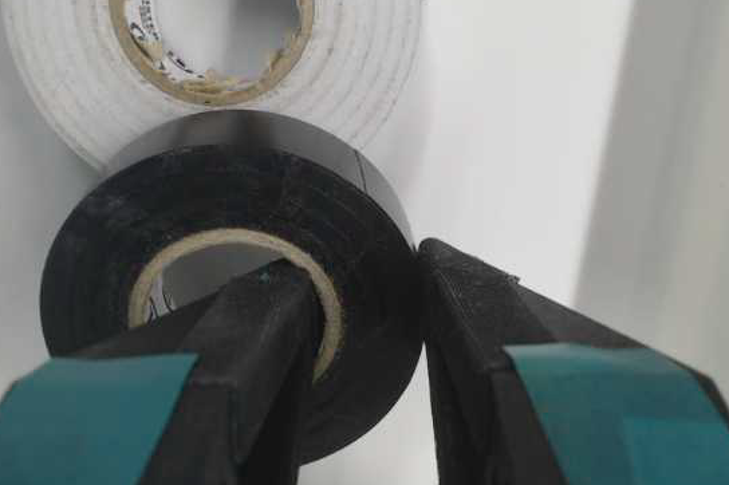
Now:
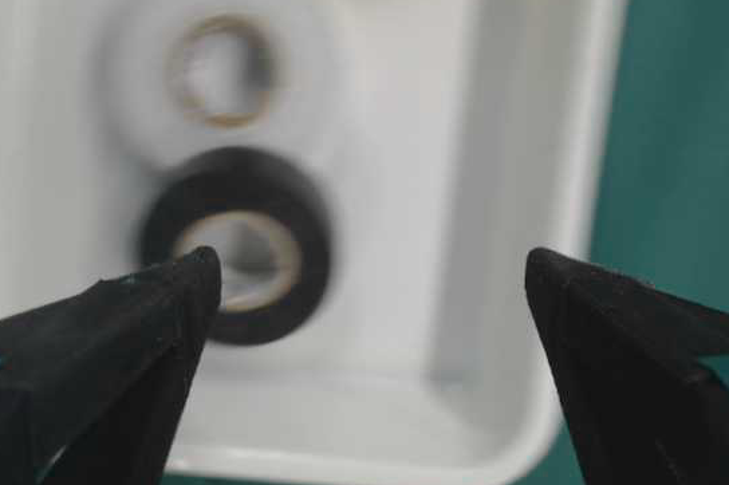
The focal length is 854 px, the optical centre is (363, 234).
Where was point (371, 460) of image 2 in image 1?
out of view
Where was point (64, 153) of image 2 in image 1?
out of view
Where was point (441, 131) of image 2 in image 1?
[580, 117]
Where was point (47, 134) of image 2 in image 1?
out of view
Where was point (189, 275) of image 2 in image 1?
on the gripper
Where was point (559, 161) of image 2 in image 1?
out of view
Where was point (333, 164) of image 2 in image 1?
[389, 162]
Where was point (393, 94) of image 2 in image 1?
[502, 48]
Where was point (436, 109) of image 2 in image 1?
[574, 78]
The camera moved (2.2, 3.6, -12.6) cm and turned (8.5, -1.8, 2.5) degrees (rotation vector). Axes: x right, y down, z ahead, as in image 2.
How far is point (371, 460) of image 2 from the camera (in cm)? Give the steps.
Same point in image 1: out of view, so can't triangulate
Depth by eye ≈ 27.7 cm
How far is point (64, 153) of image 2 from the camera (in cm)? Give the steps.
Same point in image 1: out of view, so can't triangulate
Depth by eye ≈ 31.0 cm
